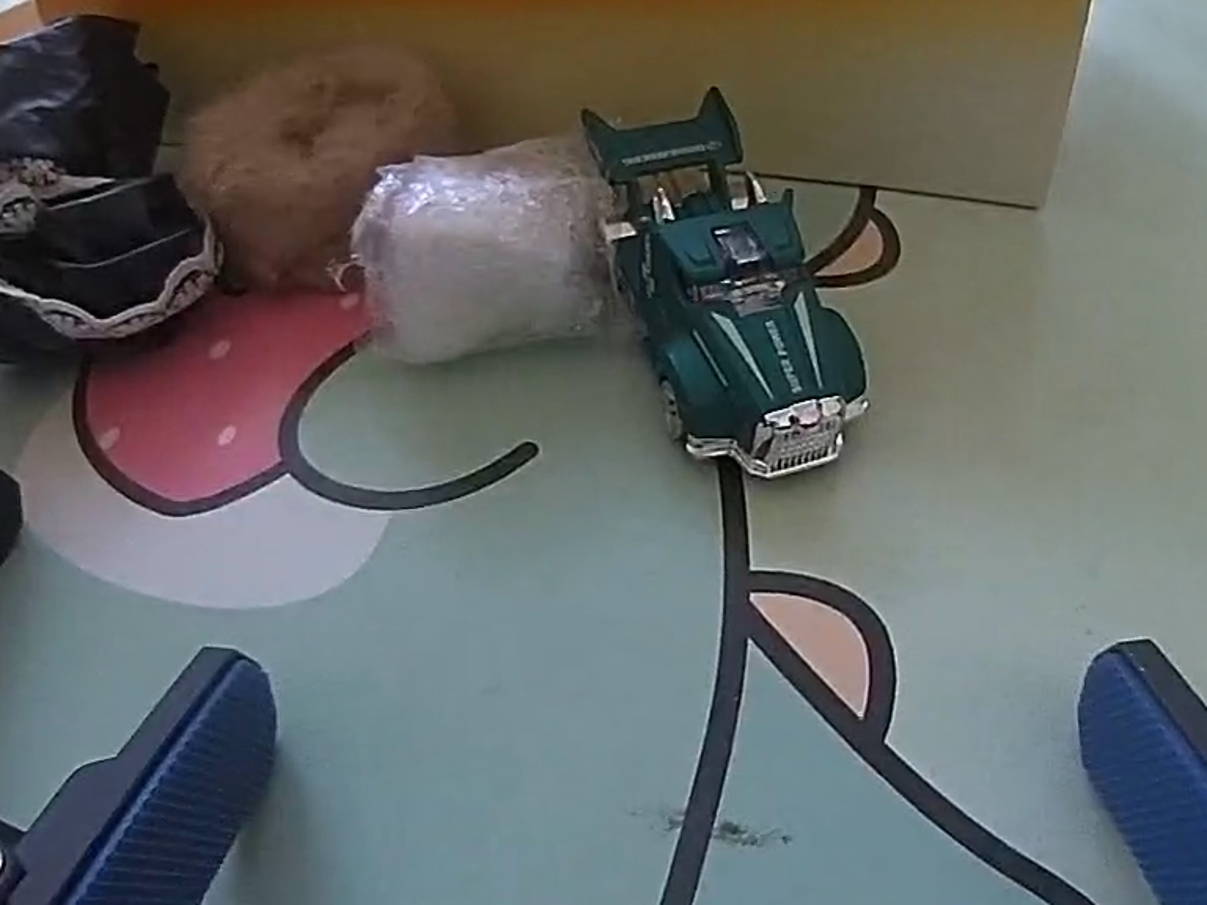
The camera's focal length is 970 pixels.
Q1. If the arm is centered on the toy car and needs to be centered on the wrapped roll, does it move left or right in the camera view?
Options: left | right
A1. left

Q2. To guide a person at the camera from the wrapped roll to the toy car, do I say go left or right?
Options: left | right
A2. right

